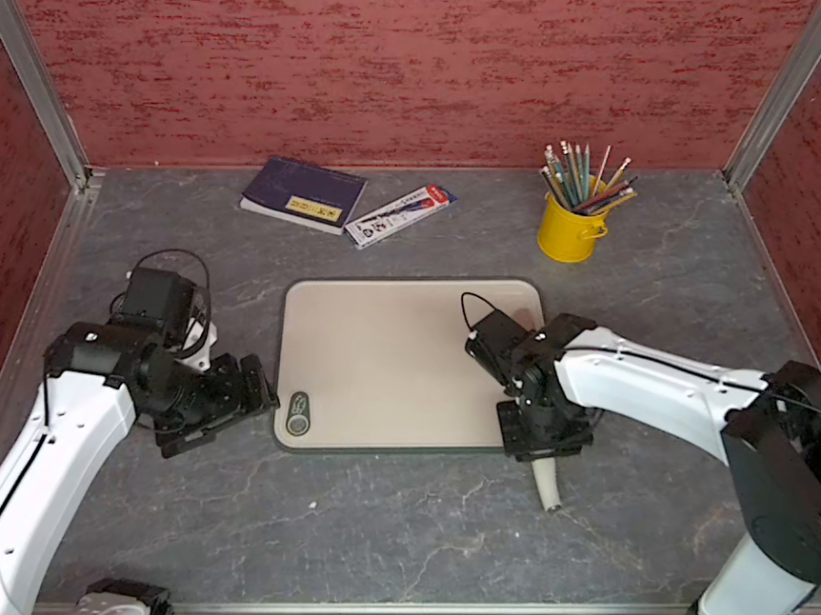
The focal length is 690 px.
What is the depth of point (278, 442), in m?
0.913
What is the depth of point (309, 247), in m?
1.128
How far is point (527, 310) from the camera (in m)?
1.045
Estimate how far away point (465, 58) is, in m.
1.084
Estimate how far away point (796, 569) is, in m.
0.487
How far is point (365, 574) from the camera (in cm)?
81.7
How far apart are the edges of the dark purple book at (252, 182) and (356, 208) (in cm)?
18.9
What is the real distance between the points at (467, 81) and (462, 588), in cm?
73.8
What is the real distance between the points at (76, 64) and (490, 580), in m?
0.961
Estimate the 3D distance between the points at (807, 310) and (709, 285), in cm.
15.7
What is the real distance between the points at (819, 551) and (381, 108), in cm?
87.8
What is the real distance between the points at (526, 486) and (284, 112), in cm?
69.8
